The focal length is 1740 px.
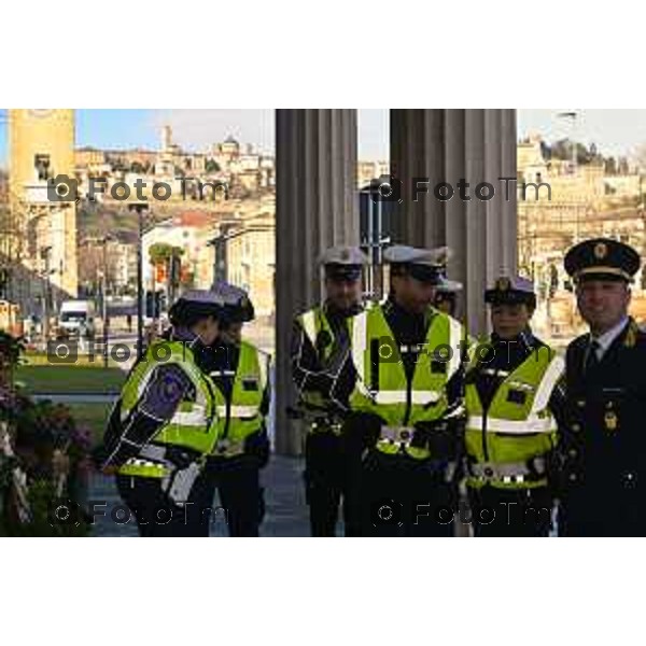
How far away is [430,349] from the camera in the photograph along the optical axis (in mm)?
9281

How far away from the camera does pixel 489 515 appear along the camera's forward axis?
9.46 meters

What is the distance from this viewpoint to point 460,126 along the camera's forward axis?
9.43 m

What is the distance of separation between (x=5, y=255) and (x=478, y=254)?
264 centimetres

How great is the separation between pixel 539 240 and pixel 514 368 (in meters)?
0.76

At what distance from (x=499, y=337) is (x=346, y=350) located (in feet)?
2.75

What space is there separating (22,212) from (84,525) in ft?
5.91

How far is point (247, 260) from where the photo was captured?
33.2ft

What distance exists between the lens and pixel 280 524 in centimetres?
983

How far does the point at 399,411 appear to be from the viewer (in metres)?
9.22

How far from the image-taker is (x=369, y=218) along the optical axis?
33.7 ft

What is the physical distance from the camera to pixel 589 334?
9.16 metres

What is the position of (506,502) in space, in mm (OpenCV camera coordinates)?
(992, 969, 9414)

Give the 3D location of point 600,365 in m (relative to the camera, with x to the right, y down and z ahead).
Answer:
(1.44, 0.22, 9.05)

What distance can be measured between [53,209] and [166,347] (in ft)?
3.34

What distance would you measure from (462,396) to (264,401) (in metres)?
1.13

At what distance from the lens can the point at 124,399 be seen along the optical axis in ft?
31.1

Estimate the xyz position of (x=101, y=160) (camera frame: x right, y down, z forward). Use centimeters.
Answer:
(-124, -91, 976)
